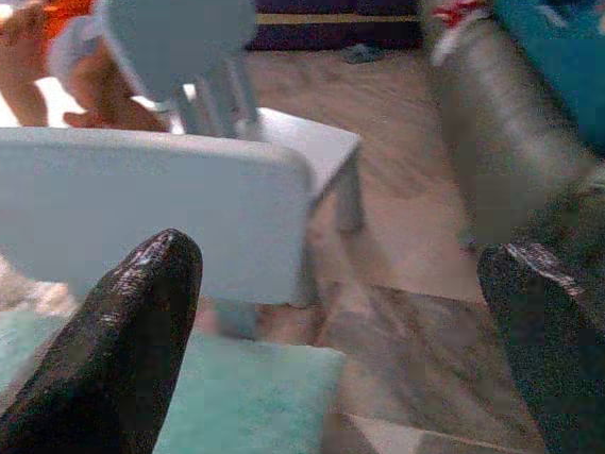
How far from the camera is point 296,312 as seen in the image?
1.01 metres

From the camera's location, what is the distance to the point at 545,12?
0.77 m

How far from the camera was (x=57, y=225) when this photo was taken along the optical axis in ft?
1.47

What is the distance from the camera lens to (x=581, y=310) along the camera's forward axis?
6.9 cm

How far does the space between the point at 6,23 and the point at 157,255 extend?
4.273ft

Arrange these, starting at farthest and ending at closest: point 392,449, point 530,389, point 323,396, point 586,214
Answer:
point 392,449 > point 586,214 > point 323,396 > point 530,389

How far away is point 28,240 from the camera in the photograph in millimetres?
470

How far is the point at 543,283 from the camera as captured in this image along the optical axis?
7.8 centimetres

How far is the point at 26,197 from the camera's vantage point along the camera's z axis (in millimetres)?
428

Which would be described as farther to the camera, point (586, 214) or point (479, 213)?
point (479, 213)

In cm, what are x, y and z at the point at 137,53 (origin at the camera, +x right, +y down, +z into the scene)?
(-27.0, -28.3, 71.0)

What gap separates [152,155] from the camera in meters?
0.37

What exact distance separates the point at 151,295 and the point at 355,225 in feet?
3.63

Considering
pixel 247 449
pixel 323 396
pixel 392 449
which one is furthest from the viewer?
pixel 392 449

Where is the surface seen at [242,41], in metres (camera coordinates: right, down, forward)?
(-0.127, -0.395, 0.925)

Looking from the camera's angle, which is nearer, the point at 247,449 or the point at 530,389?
the point at 530,389

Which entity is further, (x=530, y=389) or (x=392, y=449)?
(x=392, y=449)

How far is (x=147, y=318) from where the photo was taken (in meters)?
0.07

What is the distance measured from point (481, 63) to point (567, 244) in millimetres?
494

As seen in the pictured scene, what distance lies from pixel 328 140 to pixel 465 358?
21.77 inches

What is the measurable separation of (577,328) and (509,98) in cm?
86.6

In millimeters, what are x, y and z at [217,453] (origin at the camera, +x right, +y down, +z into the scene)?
(-73, 195, 377)

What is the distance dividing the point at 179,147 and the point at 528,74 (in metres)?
0.73
